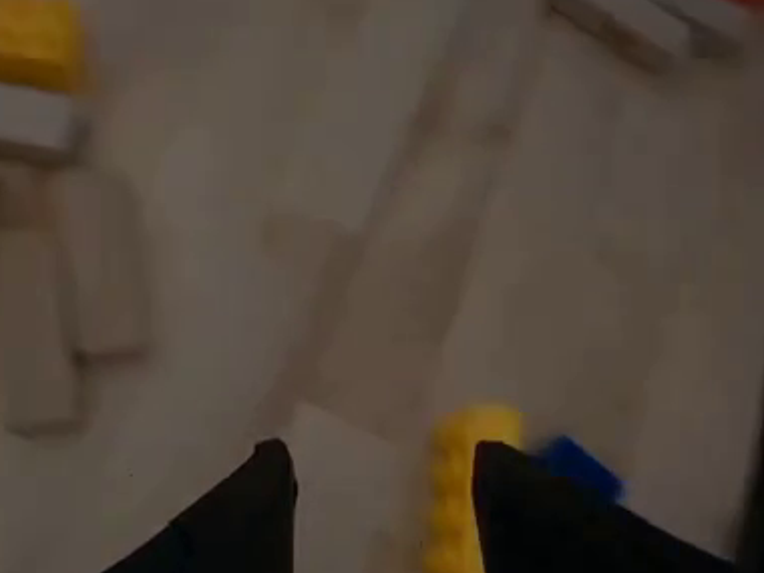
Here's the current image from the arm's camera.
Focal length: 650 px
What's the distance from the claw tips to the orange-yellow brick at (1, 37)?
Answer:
25.8 cm
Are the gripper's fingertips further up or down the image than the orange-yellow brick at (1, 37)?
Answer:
down
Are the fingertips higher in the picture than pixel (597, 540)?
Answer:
yes
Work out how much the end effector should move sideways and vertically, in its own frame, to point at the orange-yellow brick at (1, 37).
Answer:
14.4 cm to the left and 9.0 cm up
